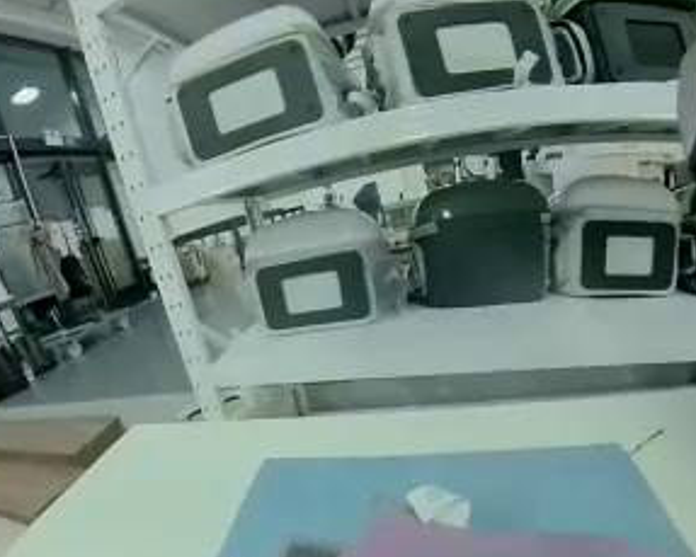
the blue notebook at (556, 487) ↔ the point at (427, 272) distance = 0.674 m
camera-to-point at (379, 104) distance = 0.644 m
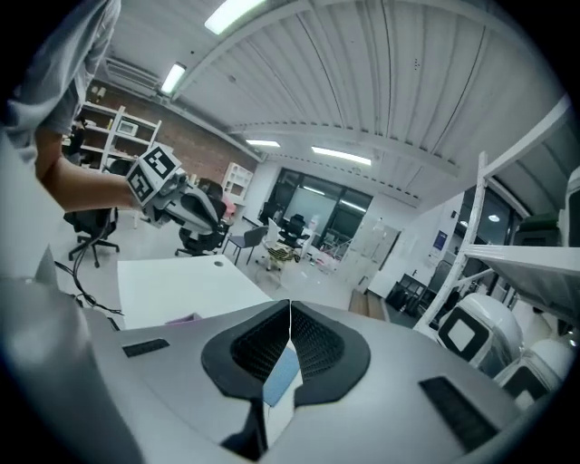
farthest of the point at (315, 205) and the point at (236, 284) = the point at (315, 205)
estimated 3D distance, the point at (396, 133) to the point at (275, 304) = 2.508 m
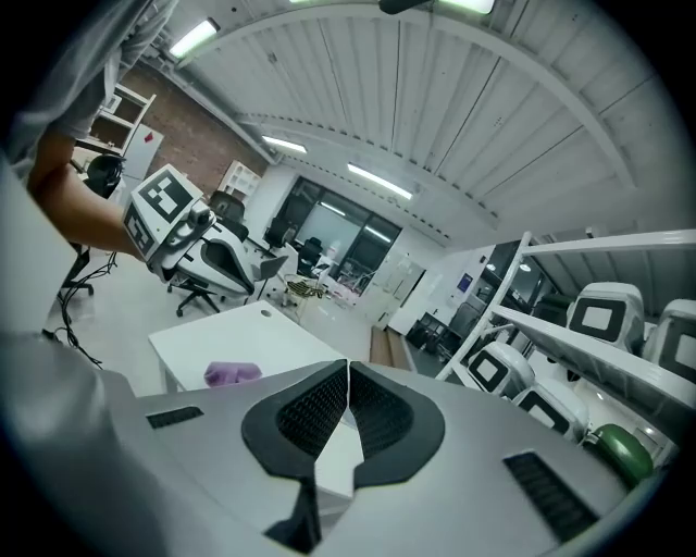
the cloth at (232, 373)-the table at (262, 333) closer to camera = the cloth
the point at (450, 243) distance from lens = 3.599 m
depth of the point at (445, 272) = 3.742 m
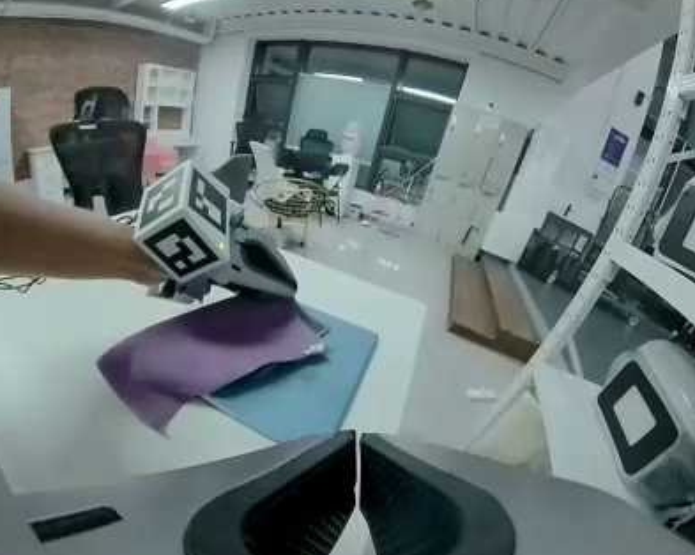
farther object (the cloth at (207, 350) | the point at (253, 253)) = the point at (253, 253)
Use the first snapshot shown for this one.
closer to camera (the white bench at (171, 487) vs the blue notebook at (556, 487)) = the blue notebook
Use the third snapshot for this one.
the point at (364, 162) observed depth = 2.664 m
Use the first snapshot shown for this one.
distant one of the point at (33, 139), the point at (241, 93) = the point at (33, 139)
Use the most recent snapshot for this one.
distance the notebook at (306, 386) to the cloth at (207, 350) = 0.118 m
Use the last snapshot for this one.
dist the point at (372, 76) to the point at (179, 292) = 4.247 m
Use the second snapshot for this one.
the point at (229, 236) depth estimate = 2.043 m
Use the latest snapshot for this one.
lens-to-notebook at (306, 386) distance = 0.281 m
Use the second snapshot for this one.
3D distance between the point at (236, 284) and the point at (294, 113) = 2.848 m
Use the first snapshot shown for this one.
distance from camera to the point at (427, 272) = 0.823 m
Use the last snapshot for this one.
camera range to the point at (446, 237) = 3.287 m
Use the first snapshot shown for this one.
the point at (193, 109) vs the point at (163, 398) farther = the point at (163, 398)
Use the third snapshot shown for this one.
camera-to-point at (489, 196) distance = 1.629 m
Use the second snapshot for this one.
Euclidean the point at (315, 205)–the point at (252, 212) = 2.376 m
